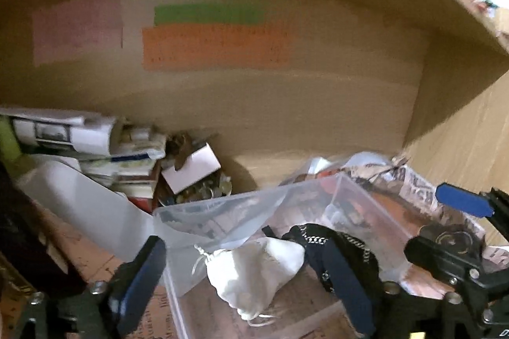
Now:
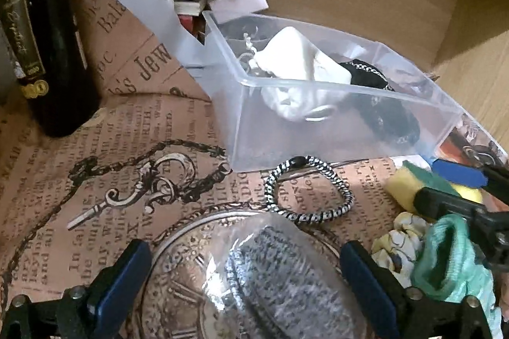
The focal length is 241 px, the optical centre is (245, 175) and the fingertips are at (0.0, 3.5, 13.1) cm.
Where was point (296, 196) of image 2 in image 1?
out of view
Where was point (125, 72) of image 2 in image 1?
[101, 275]
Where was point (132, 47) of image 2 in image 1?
[100, 261]
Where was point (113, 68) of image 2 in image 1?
[90, 271]
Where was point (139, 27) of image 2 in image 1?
[99, 248]
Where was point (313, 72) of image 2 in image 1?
[261, 272]
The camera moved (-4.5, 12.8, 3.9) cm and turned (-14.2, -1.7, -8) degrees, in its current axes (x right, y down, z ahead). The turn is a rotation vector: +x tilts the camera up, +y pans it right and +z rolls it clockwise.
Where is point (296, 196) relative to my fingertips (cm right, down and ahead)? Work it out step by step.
In image 1: out of view, so can't triangulate
Depth ≈ 16.5 cm
Right of the camera = (x − centre x) × depth ÷ focal length = (296 − 245) × 16.5 ÷ 241 = 3.5 cm
Down from the camera = (y − centre y) × depth ÷ focal length = (196 − 175) × 16.5 ÷ 241 = 1.4 cm
From the fingertips = (right, down, depth) − fingertips = (3.5, 1.4, 16.5) − (0.0, 3.5, 13.1) = (3.5, -2.1, 3.4) cm
Between the fingers? no
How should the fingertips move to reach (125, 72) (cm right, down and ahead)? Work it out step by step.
In image 1: (101, 275)
Lens distortion: too large to triangulate
Depth ≈ 19.0 cm
Right of the camera ≈ -11.2 cm
Down from the camera ≈ -9.7 cm
From the fingertips = (right, down, depth) − fingertips = (-11.2, -9.7, 19.0) − (0.0, 3.5, 13.1) = (-11.2, -13.2, 5.9) cm
Between the fingers? no
